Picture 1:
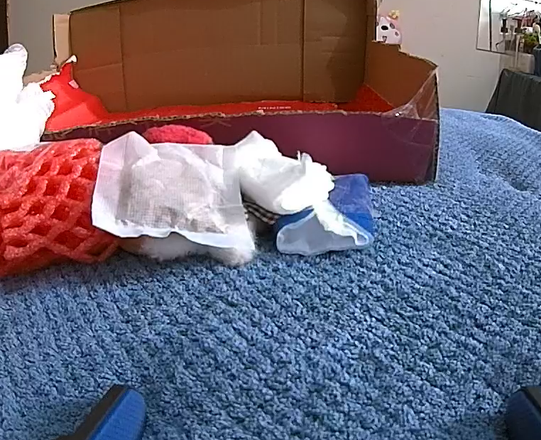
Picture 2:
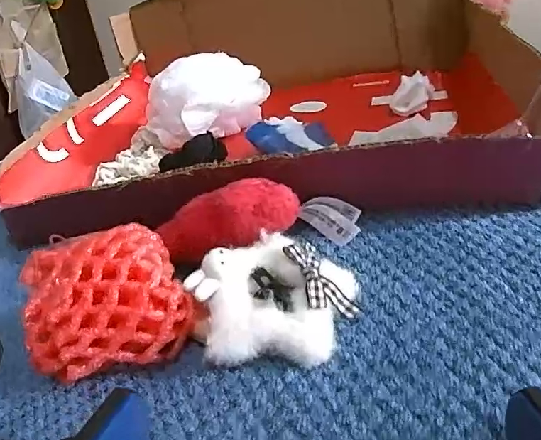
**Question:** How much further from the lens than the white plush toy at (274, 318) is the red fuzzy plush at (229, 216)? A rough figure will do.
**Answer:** 3 centimeters

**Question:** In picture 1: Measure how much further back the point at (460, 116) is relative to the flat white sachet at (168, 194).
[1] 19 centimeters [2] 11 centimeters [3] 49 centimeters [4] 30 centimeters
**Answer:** [4] 30 centimeters

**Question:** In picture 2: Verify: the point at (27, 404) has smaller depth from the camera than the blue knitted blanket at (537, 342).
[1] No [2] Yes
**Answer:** [1] No

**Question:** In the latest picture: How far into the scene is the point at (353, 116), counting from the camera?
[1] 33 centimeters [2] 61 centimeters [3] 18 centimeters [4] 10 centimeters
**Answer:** [1] 33 centimeters

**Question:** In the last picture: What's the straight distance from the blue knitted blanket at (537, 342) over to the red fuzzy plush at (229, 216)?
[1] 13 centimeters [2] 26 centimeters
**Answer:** [1] 13 centimeters

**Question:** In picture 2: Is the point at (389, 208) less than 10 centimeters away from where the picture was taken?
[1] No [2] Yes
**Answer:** [1] No

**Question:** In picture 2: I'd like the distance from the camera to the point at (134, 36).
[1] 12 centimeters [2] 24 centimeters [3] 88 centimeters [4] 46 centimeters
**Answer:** [4] 46 centimeters

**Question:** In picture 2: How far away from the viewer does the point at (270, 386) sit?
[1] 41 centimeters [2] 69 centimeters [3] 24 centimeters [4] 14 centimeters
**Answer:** [4] 14 centimeters

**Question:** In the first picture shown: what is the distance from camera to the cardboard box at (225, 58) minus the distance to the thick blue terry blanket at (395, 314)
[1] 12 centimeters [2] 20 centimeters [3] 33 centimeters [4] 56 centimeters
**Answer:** [3] 33 centimeters

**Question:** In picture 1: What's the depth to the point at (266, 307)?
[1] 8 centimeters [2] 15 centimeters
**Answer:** [2] 15 centimeters

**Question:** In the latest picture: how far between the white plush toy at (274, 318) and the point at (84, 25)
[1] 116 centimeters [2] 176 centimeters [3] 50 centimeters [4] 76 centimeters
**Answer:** [2] 176 centimeters

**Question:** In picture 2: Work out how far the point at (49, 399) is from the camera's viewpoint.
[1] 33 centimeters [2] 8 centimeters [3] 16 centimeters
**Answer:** [3] 16 centimeters

